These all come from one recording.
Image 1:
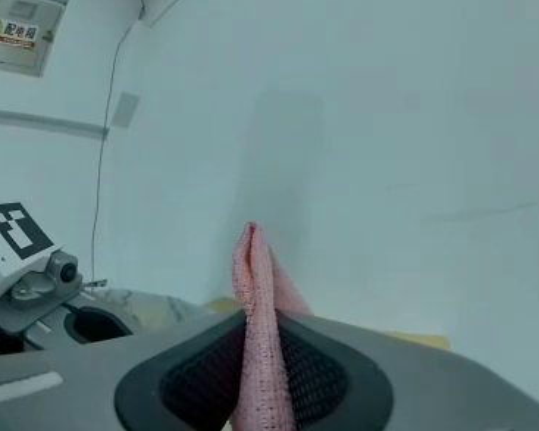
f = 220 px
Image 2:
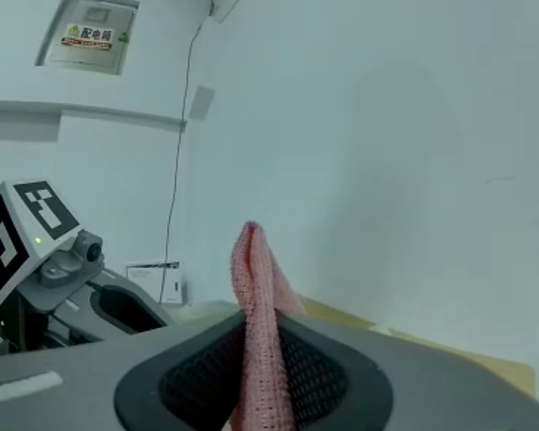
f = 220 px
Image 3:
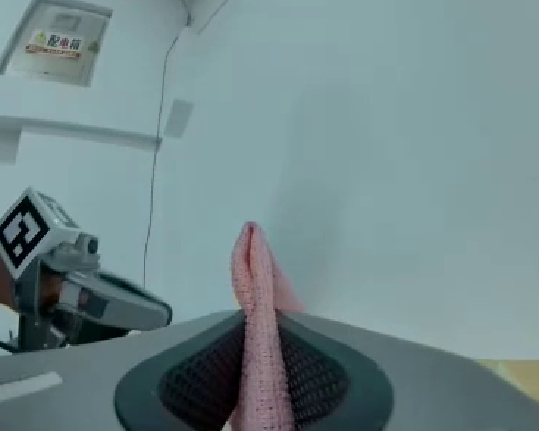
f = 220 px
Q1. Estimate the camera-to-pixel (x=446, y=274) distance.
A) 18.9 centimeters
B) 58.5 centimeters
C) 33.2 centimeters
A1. C) 33.2 centimeters

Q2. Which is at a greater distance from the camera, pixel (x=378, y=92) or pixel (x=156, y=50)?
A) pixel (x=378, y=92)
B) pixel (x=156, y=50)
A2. B) pixel (x=156, y=50)

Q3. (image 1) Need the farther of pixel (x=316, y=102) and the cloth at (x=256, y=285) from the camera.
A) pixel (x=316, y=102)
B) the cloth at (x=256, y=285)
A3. A) pixel (x=316, y=102)

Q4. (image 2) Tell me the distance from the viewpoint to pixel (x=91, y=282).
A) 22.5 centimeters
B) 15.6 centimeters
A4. B) 15.6 centimeters

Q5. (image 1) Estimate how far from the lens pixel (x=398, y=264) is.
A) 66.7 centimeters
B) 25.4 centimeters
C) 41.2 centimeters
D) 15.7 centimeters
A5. C) 41.2 centimeters

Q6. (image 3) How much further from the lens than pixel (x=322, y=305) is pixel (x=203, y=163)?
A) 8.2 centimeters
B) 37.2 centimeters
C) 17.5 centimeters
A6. B) 37.2 centimeters

